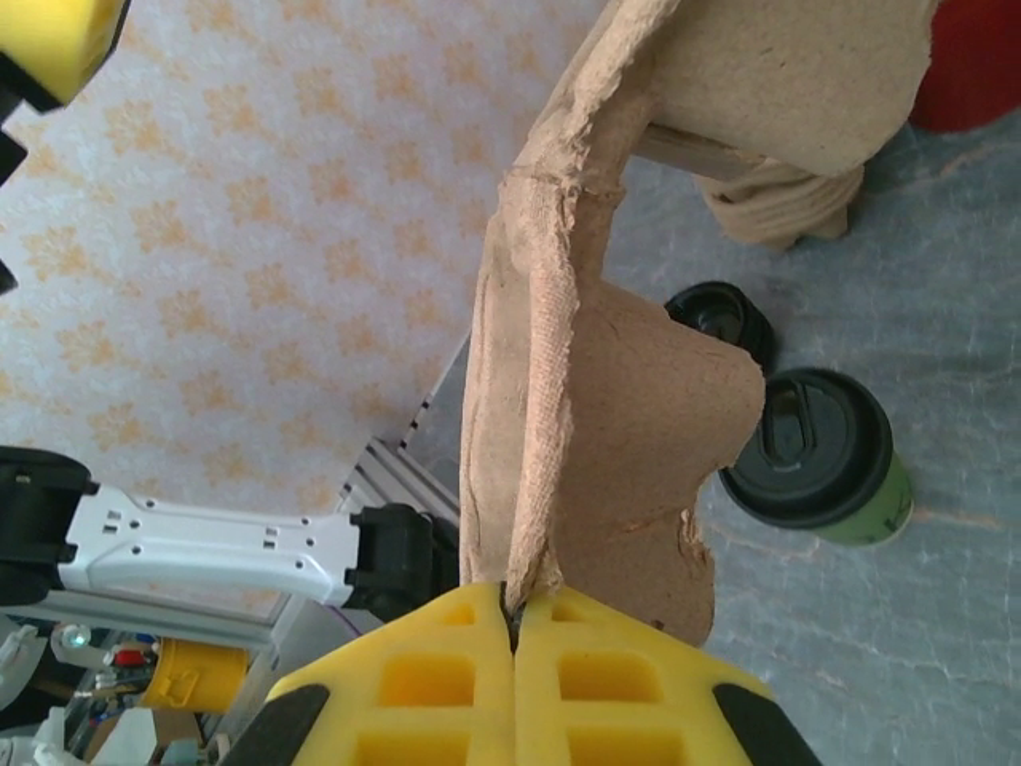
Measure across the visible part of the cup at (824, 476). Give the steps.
Actual span ≈ 7.7 cm
Opposite edges: (798, 528), (867, 392)
Span in pixels = √((867 - 798)² + (528 - 392)²) = 153 px
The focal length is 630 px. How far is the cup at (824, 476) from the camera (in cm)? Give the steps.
Distance from the camera = focal length × actual span / span in pixels = 630 × 7.7 / 153 = 31.7 cm
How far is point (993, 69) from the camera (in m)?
0.411
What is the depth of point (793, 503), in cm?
30.8
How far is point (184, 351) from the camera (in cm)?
68.7
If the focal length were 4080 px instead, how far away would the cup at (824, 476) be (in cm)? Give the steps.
Distance from the camera = focal length × actual span / span in pixels = 4080 × 7.7 / 153 = 205.3 cm
